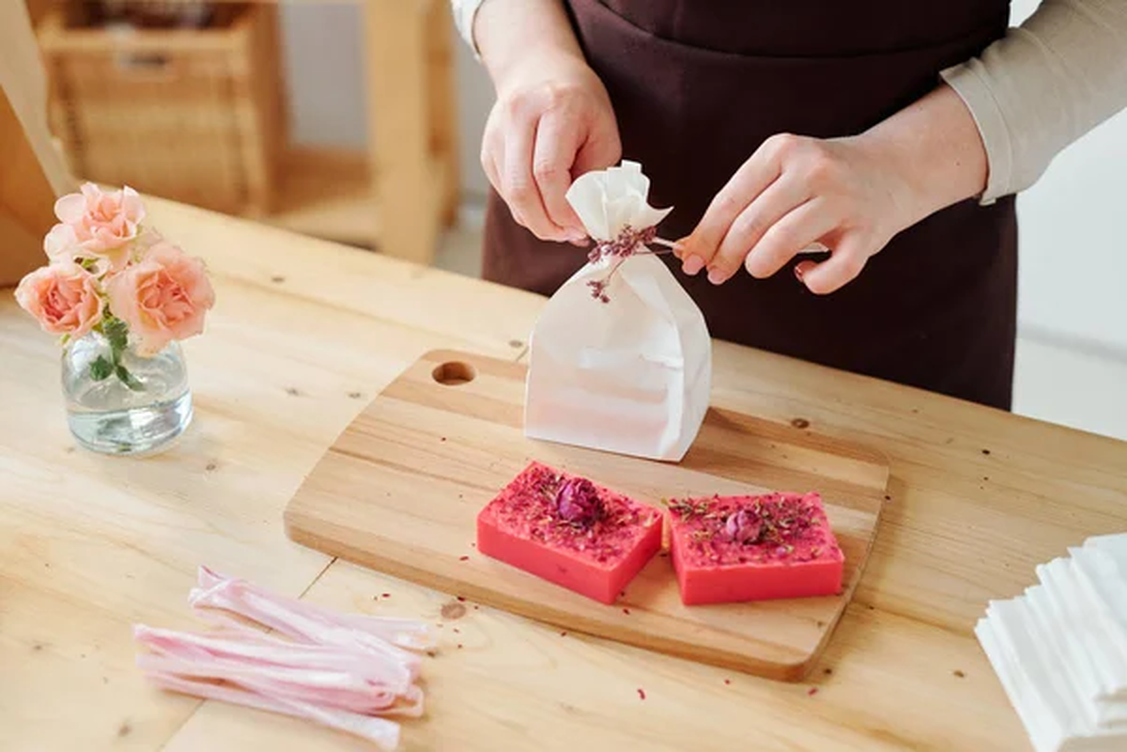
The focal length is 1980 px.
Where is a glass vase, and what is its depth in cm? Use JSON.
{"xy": [124, 397], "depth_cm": 105.1}
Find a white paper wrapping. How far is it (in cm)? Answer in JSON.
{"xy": [618, 341], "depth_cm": 103.7}
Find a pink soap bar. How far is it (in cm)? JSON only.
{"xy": [570, 532], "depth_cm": 95.5}
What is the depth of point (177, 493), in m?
1.019
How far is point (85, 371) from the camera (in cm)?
103.7
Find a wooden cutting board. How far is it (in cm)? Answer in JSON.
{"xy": [483, 448], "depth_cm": 104.3}
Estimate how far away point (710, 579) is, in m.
0.933
